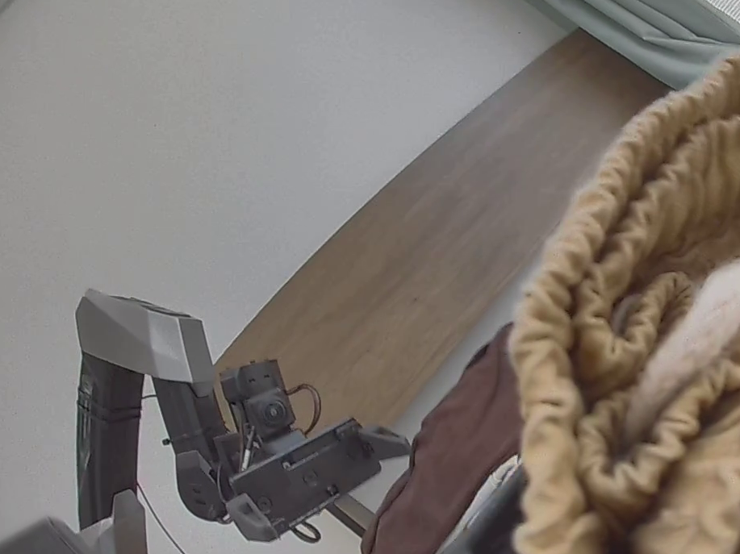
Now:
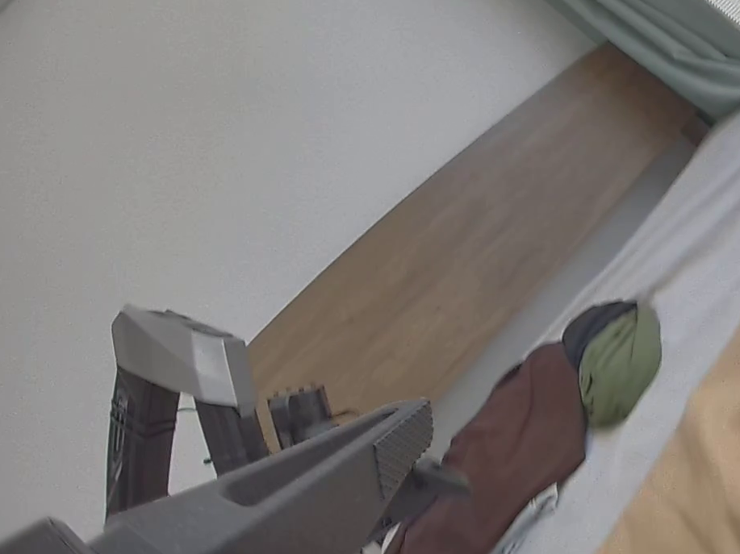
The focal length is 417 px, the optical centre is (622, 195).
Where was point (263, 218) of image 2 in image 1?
[240, 216]
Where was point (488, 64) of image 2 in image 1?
[462, 57]
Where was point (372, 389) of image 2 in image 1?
[351, 384]
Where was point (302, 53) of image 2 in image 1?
[276, 52]
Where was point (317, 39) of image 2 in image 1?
[291, 38]
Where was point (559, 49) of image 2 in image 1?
[530, 39]
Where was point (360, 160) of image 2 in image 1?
[335, 155]
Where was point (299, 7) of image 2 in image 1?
[274, 8]
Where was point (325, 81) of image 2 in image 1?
[300, 79]
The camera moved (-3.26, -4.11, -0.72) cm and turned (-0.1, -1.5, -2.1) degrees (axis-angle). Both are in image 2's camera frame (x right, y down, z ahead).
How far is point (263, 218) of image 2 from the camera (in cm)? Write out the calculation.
In image 1: (240, 216)
Lens distortion: too large to triangulate
Depth: about 83.1 cm
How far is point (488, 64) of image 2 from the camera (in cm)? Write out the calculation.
In image 1: (462, 57)
Lens distortion: too large to triangulate
Depth: about 122.8 cm
